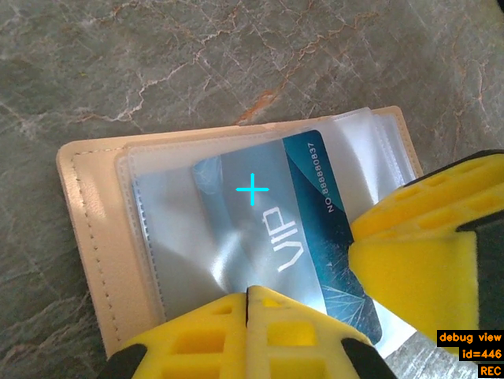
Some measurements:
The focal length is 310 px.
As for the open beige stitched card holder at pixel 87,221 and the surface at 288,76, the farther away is the surface at 288,76.
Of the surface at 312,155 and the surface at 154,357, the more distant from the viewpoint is the surface at 312,155.
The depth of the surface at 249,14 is 0.134 meters.
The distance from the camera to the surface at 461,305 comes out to 0.077 meters.
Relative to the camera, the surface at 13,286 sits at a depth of 0.075 meters.
